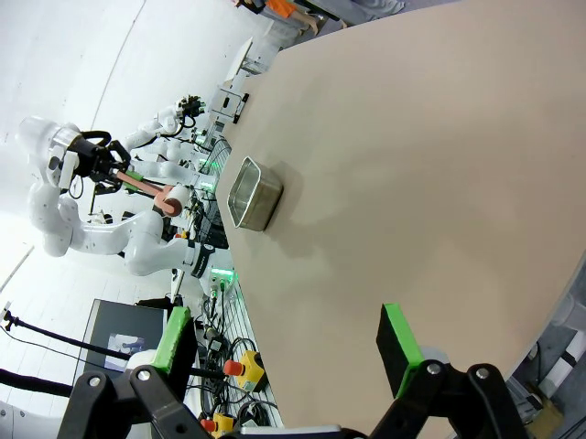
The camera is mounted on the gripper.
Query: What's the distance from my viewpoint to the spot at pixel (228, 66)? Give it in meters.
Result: Around 4.387m.
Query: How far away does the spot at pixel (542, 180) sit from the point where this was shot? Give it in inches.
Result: Around 8.0in.
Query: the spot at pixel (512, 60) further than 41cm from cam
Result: Nope.
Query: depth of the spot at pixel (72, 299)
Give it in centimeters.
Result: Around 261.3cm.
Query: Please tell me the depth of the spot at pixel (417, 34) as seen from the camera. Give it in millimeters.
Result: Around 395mm.
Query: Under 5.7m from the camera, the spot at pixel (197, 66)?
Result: Yep.
